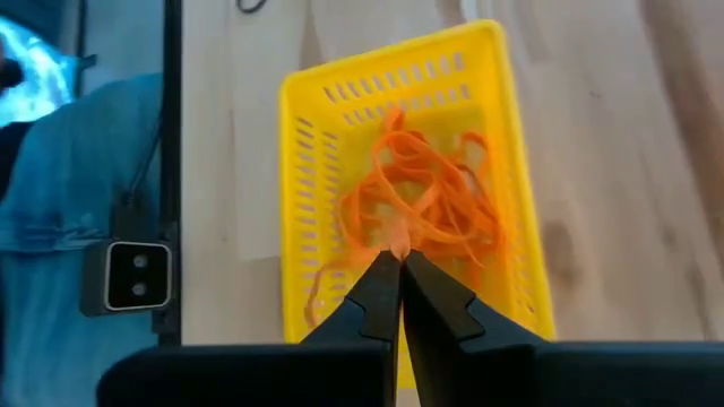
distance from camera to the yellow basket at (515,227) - 15.6 cm
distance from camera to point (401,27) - 23.9 cm
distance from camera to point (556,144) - 19.5 cm
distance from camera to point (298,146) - 19.5 cm
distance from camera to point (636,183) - 18.0 cm
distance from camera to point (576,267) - 18.3 cm
